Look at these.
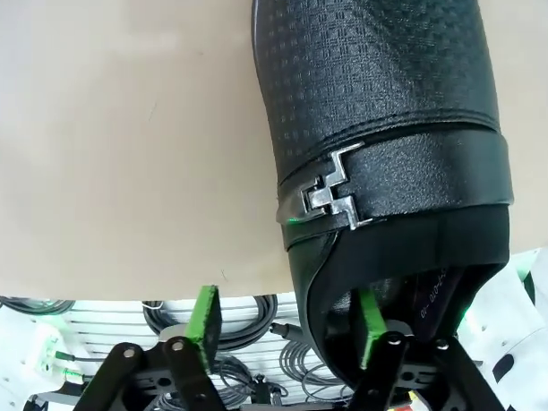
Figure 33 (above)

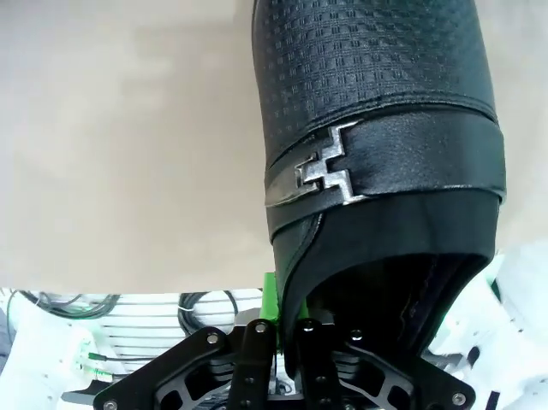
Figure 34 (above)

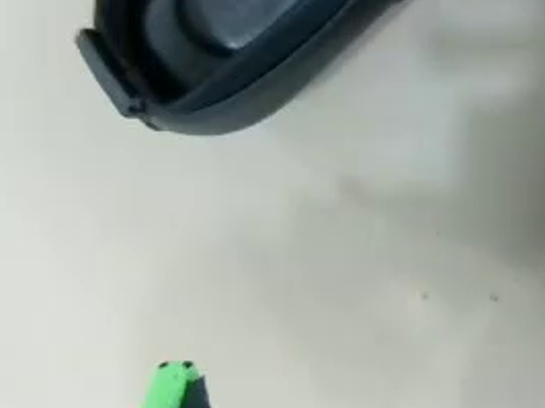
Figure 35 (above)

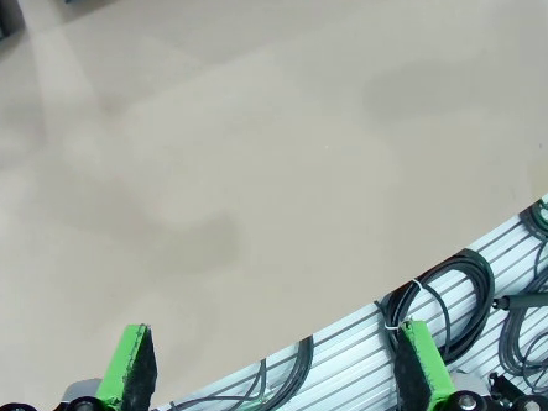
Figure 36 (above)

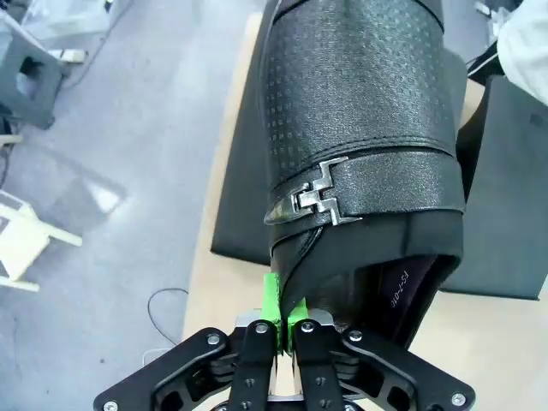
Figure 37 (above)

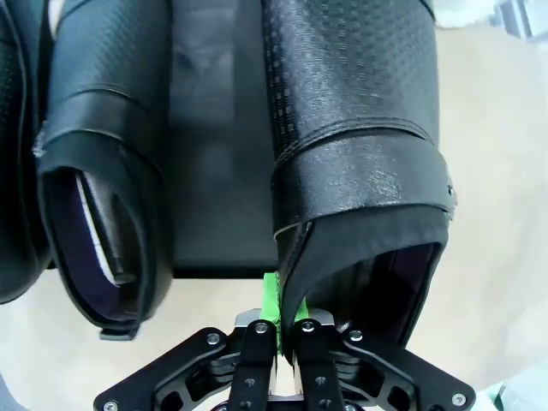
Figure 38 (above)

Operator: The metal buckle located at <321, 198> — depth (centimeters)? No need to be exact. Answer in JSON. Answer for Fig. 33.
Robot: {"result_cm": 10}
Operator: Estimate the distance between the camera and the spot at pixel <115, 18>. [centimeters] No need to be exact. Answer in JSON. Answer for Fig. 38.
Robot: {"result_cm": 13}
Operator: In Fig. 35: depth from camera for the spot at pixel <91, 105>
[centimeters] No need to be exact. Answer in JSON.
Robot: {"result_cm": 29}
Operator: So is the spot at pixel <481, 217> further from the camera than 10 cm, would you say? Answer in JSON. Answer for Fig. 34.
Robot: {"result": false}
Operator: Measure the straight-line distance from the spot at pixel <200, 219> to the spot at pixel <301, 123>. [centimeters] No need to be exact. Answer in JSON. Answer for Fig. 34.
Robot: {"result_cm": 18}
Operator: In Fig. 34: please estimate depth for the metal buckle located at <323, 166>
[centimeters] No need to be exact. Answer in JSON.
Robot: {"result_cm": 8}
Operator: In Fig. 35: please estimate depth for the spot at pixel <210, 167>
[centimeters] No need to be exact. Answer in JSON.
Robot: {"result_cm": 28}
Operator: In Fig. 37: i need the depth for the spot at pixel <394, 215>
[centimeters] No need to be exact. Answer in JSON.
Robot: {"result_cm": 9}
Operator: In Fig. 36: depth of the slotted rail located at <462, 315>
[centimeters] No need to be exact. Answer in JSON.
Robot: {"result_cm": 59}
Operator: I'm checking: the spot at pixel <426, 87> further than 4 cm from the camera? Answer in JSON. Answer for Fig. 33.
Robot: {"result": true}
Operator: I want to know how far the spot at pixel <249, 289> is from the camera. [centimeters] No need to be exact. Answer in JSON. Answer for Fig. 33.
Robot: {"result_cm": 21}
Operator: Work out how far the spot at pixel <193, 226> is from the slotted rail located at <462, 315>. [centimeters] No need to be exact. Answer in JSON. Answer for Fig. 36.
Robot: {"result_cm": 45}
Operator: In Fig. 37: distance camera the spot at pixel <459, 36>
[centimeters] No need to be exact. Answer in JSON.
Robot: {"result_cm": 134}
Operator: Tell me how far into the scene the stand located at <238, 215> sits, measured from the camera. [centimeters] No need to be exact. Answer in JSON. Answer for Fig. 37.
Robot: {"result_cm": 28}
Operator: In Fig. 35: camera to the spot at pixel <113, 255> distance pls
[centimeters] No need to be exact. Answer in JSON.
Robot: {"result_cm": 31}
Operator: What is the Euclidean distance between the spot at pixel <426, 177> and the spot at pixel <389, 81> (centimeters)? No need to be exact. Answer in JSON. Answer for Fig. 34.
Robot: {"result_cm": 3}
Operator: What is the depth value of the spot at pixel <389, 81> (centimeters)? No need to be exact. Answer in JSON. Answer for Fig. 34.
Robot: {"result_cm": 8}
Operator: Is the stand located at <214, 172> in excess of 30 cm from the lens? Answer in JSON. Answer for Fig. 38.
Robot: {"result": false}
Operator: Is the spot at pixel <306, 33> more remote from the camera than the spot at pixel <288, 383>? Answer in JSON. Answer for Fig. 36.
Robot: {"result": false}
